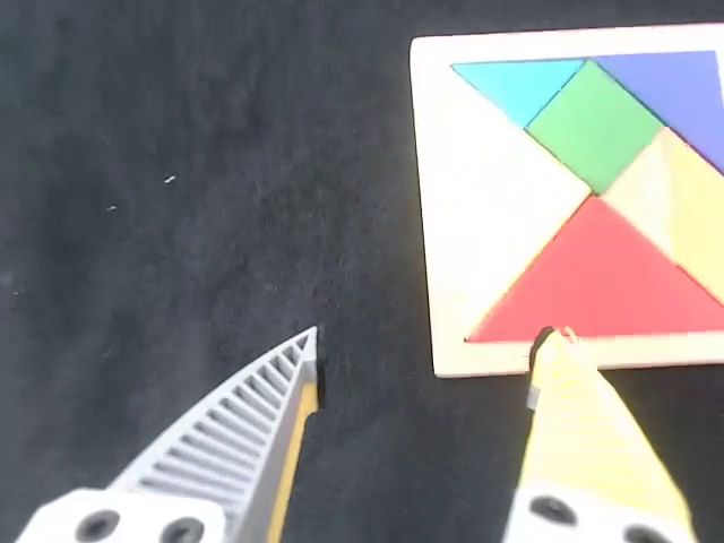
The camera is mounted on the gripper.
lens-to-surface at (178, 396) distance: 7 in
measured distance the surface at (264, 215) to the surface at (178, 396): 3 in
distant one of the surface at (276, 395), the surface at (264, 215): The surface at (264, 215)
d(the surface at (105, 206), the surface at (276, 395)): 4 in
